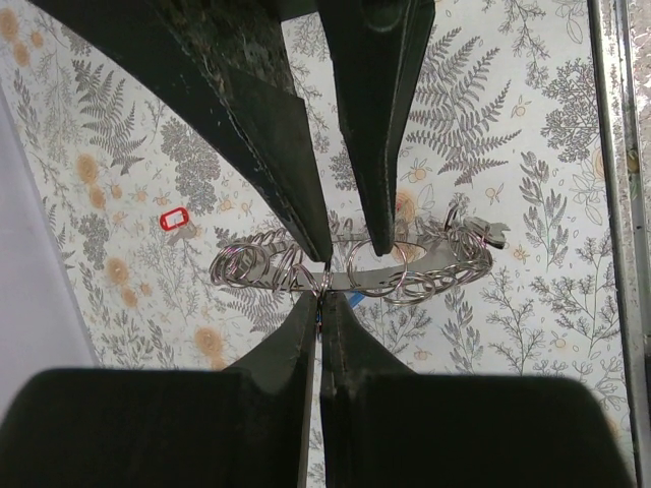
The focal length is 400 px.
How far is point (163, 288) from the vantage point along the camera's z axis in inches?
21.23

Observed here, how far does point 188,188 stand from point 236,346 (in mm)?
211

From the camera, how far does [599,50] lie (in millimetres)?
311

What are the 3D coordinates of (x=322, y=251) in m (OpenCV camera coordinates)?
(-0.002, 0.001, 0.132)

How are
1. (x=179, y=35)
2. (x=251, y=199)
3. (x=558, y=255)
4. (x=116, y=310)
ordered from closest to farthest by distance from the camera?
(x=179, y=35) < (x=558, y=255) < (x=251, y=199) < (x=116, y=310)

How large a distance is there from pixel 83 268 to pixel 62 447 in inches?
25.94

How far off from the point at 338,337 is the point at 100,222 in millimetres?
563

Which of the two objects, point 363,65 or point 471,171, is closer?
point 363,65

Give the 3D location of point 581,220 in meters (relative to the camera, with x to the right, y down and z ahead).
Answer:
(0.222, -0.026, 0.344)

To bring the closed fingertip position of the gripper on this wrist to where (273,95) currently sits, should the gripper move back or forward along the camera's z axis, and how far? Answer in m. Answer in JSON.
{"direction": "back", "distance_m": 0.044}

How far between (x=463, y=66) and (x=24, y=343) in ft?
2.219

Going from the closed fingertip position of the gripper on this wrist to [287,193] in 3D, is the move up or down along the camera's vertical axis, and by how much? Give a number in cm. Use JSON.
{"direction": "up", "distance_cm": 3.4}

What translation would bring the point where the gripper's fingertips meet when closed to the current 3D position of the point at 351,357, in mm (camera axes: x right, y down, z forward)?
(9, 4, -66)

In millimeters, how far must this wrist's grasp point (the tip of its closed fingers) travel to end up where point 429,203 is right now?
266

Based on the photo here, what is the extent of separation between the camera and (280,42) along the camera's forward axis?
114mm

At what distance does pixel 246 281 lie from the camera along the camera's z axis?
17.8cm

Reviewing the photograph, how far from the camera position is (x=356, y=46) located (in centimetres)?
7.5

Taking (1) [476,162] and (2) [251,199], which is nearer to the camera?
(1) [476,162]

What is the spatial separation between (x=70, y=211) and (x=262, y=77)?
59.1 cm

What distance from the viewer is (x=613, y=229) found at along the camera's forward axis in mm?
337

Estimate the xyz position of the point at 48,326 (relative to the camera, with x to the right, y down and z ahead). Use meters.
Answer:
(-0.433, 0.120, 0.605)

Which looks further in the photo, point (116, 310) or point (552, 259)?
point (116, 310)

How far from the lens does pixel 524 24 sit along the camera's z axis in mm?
324

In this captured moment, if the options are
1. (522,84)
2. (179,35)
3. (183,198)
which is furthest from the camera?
(183,198)

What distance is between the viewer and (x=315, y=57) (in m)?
0.390

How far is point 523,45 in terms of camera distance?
32.8 centimetres

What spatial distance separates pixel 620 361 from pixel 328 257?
36.4cm
